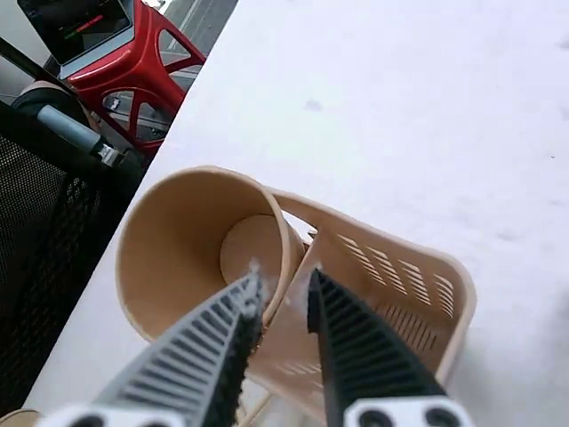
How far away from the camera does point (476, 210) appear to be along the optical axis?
0.964 feet

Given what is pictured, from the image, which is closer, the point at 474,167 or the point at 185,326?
the point at 185,326

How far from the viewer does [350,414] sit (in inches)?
2.92

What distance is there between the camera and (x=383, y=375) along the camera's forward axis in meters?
0.09

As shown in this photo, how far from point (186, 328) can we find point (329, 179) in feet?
0.80

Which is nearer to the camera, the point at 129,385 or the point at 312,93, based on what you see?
the point at 129,385

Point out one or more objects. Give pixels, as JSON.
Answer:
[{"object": "black mesh panel", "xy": [36, 230]}, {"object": "grey floor", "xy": [191, 13]}]

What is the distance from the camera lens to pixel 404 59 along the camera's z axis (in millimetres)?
339

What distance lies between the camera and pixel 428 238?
0.972 ft

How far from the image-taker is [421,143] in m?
0.32

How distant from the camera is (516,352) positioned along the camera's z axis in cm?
25.9

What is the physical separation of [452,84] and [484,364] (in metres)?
0.21

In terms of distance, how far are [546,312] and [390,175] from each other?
0.14m

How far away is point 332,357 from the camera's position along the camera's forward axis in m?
0.09

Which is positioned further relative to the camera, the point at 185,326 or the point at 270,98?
the point at 270,98

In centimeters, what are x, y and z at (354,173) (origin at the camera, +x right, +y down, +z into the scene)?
(6.2, -2.9, 32.5)

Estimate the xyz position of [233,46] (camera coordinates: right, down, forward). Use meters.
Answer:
(-0.042, -0.158, 0.392)

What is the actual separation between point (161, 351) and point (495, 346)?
247 mm
